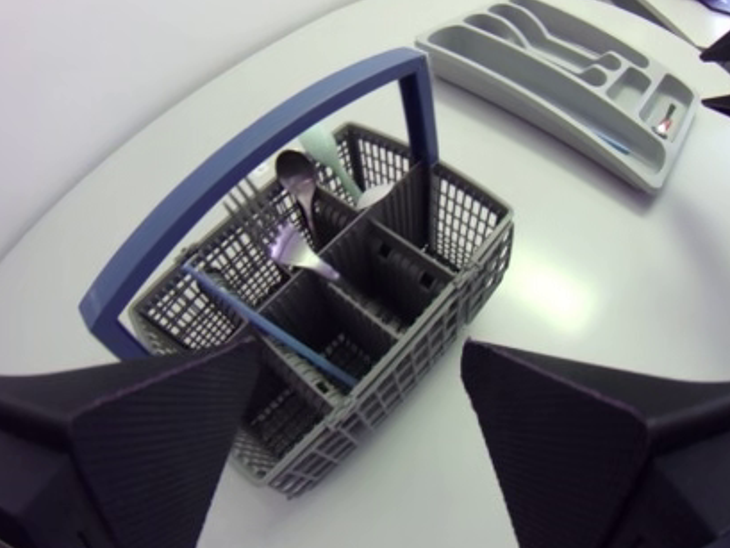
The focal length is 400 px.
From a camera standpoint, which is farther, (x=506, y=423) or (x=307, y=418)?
(x=307, y=418)

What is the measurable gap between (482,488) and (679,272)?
307mm

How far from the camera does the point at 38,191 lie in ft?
1.654

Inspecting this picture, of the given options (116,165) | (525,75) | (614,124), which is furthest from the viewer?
(116,165)

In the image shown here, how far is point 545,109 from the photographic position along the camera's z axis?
1.359 ft

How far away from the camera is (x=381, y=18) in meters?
0.615

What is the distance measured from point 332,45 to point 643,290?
0.572 m

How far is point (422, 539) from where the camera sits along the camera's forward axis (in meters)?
0.221

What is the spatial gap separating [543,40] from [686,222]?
0.361 m

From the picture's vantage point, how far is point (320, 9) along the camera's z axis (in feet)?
2.126

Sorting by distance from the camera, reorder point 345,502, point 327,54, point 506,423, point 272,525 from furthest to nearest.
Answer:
point 327,54
point 345,502
point 272,525
point 506,423

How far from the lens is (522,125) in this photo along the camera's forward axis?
45.3 centimetres

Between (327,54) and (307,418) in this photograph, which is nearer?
(307,418)

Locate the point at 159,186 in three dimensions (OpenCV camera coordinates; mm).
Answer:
(-273, -113, 479)

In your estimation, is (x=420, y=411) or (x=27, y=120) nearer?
(x=420, y=411)

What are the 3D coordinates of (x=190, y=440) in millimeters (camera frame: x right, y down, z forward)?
(-35, 34, 72)

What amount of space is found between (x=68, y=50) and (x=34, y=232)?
294 mm

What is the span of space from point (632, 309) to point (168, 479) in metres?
0.402

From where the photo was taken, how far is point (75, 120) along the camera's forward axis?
1.630 feet

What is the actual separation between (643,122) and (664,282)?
0.790ft

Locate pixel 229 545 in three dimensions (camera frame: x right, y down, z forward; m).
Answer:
(-0.087, 0.178, 0.210)

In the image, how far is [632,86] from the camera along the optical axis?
461 mm

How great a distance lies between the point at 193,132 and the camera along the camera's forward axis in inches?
20.47
